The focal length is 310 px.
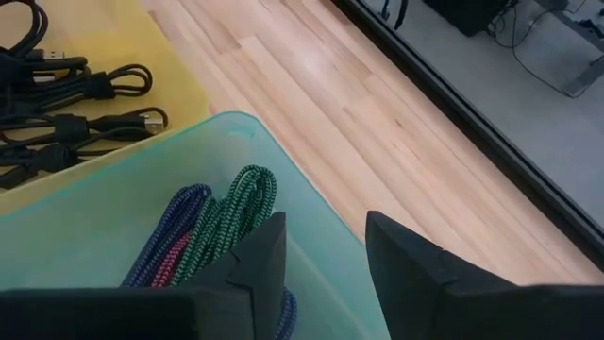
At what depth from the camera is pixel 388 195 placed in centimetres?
27.3

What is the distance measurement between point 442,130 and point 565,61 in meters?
2.648

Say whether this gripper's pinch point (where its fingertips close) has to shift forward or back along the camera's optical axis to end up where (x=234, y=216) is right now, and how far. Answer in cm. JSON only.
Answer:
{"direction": "forward", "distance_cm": 7.8}

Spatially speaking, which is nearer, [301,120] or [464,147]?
[301,120]

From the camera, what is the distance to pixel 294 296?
0.211 m

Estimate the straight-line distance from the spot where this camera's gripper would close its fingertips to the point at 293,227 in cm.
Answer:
10.9

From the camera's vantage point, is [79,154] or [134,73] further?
[134,73]

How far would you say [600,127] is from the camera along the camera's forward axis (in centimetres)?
194.0

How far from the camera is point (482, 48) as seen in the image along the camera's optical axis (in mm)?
2043

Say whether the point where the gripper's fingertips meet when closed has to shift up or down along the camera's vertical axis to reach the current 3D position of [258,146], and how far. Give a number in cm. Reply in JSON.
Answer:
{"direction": "up", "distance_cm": 3.5}

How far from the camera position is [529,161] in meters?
0.315

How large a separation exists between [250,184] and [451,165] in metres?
0.216

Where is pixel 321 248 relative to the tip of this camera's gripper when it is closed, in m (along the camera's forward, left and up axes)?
(0.095, -0.004, -0.033)

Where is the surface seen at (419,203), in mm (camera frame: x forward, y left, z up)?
(276, -108, -29)

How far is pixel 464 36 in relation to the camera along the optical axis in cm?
206.6

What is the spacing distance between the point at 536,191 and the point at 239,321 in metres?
0.362

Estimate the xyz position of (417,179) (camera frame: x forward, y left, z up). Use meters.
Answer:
(0.289, -0.111, -0.008)

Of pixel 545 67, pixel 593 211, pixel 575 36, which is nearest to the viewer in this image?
pixel 593 211

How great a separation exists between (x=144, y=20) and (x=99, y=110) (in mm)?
79

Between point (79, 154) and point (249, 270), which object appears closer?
point (249, 270)

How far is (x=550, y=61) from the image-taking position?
212.9 cm

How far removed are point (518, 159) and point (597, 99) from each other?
8.477 ft

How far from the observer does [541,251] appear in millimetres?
283

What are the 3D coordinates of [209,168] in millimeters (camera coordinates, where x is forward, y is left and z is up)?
(203, 59, 2)

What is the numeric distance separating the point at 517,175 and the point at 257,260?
13.46 inches

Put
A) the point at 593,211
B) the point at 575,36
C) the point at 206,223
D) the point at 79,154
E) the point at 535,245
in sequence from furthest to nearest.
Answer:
the point at 575,36
the point at 593,211
the point at 535,245
the point at 79,154
the point at 206,223

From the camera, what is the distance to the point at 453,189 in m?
0.294
